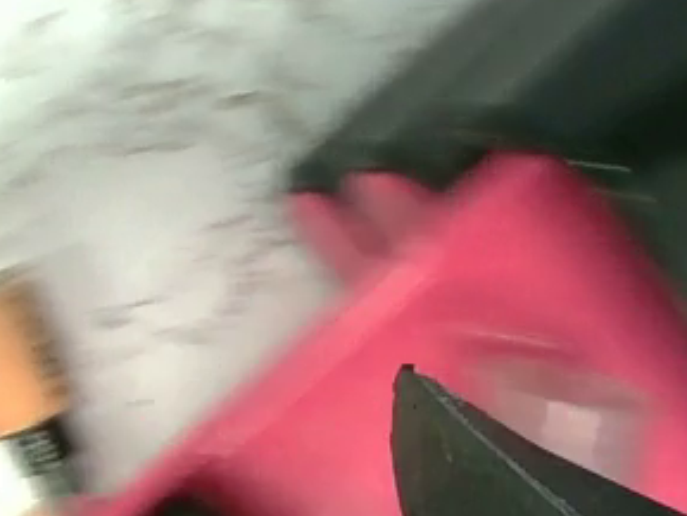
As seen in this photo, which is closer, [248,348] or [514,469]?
[514,469]

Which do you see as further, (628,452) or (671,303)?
(628,452)

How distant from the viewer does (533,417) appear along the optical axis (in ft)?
0.864

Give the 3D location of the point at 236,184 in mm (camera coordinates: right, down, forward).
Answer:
(-43, -29, 365)

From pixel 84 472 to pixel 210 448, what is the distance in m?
0.113

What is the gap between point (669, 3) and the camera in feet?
0.757

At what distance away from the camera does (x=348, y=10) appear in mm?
386

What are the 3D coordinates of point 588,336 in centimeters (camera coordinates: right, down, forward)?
(6.5, 2.1, 26.5)

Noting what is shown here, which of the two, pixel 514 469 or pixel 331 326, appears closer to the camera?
pixel 514 469

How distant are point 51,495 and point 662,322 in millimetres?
210

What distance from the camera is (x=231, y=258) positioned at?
364mm

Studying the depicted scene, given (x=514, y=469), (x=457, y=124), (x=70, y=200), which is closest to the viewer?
(x=514, y=469)

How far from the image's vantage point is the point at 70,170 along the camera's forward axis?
33.9cm

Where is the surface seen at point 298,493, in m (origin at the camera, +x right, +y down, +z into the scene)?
(-0.013, 0.065, 0.257)

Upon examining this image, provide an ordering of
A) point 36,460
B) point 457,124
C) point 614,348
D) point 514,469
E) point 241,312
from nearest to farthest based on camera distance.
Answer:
1. point 514,469
2. point 457,124
3. point 614,348
4. point 36,460
5. point 241,312

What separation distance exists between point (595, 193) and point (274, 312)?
0.176 metres

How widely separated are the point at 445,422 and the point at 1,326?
0.211 m

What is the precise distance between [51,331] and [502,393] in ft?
0.548

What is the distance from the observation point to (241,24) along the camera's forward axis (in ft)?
1.206

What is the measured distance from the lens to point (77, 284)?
33.9cm

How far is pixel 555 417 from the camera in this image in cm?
26.4

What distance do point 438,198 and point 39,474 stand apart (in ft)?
0.545

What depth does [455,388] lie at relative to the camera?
0.861ft
